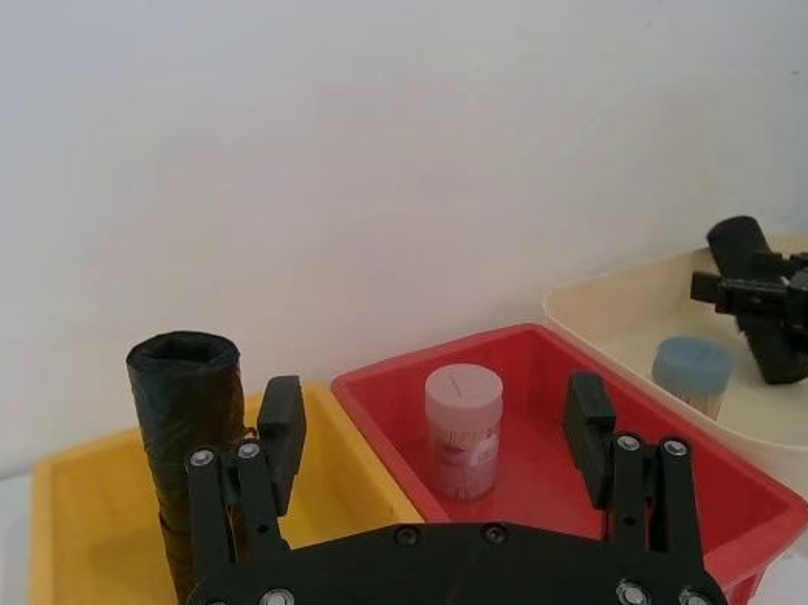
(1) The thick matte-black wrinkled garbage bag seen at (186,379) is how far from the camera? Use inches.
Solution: approximately 10.5 inches
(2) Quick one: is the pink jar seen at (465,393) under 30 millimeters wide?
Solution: no
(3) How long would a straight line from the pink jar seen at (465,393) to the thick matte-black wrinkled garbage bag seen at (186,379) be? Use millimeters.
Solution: approximately 188 millimeters
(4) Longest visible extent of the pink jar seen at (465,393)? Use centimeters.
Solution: approximately 9.4 centimeters
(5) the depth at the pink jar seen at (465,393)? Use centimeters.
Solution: approximately 39.8 centimeters
